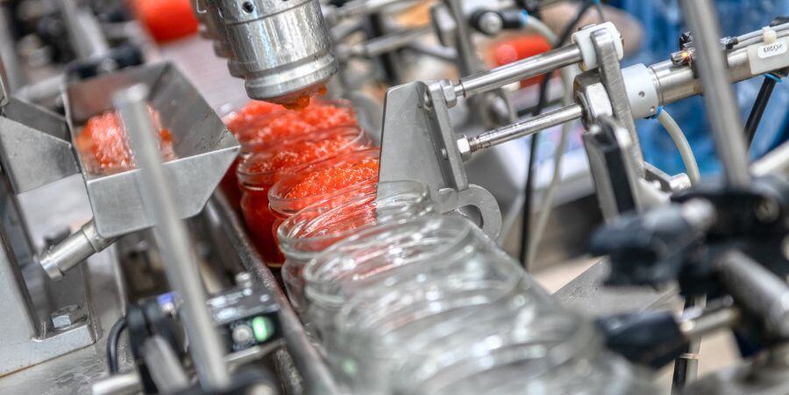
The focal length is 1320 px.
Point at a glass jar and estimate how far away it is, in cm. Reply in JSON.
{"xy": [387, 263], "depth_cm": 58.4}
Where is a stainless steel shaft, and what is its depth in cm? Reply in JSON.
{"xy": [518, 71], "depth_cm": 66.5}
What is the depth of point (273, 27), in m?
0.656
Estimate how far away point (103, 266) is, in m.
0.819
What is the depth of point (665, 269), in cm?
52.1
